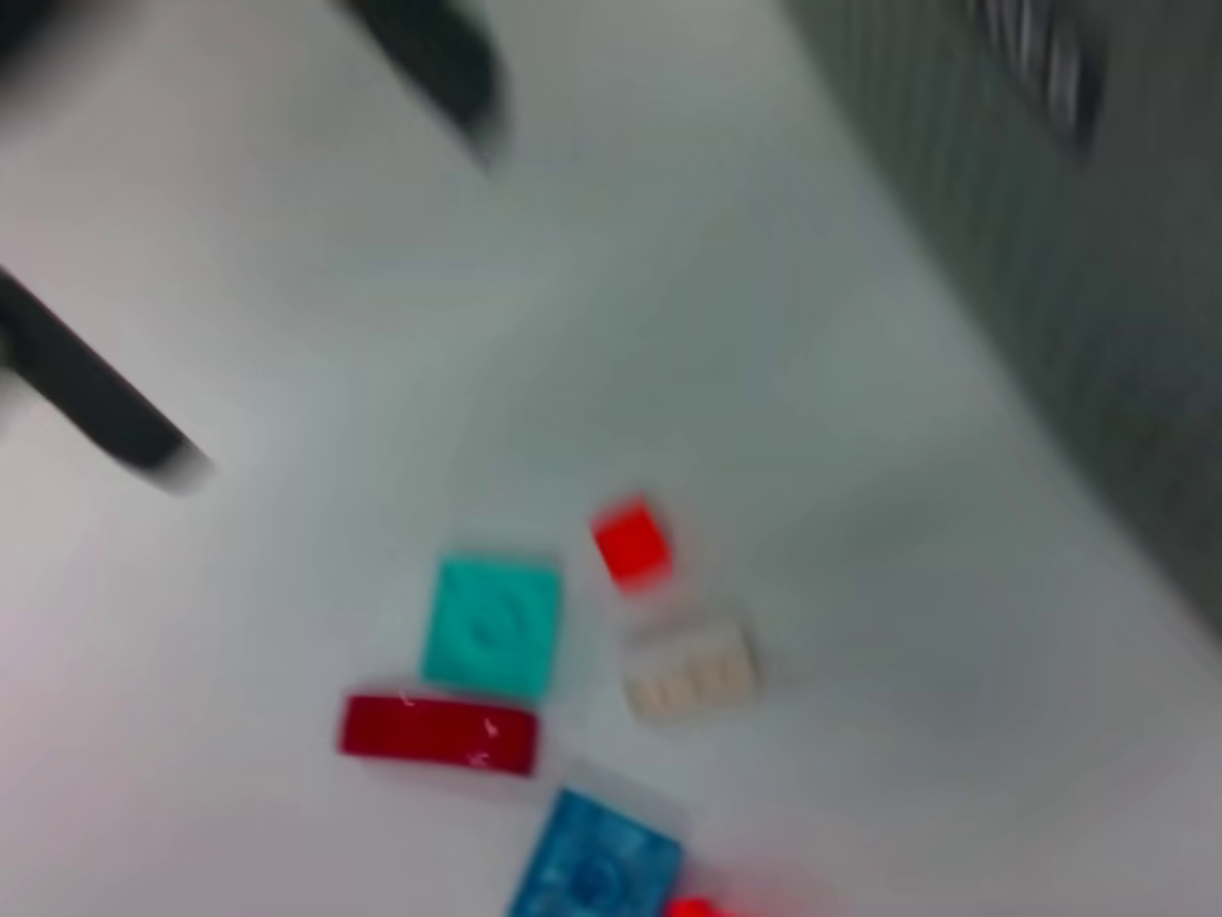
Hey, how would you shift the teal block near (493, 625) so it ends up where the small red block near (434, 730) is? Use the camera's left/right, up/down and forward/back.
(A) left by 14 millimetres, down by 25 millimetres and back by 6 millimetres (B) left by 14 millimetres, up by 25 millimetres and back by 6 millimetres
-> A
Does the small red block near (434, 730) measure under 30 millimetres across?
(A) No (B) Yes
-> B
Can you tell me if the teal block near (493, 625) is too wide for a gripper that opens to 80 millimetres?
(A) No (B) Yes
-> A
